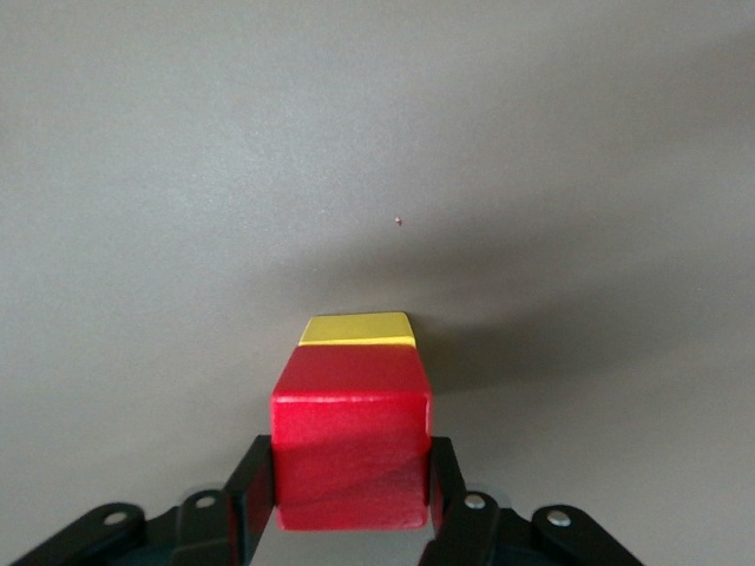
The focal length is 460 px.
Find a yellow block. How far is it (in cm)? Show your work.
Location: (355, 329)
Edge pixels: (306, 328), (412, 329)
Size in pixels = √((412 − 306)² + (329 − 328)²) = 106 px
Real size ≈ 5.0 cm
Distance from the camera = focal length × real size ÷ size in pixels = 460 × 5.0 ÷ 106 = 21.7 cm
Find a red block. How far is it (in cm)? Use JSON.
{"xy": [350, 439], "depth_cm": 14.5}
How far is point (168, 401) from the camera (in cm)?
24.2
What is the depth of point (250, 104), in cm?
21.8
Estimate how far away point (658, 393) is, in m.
0.253
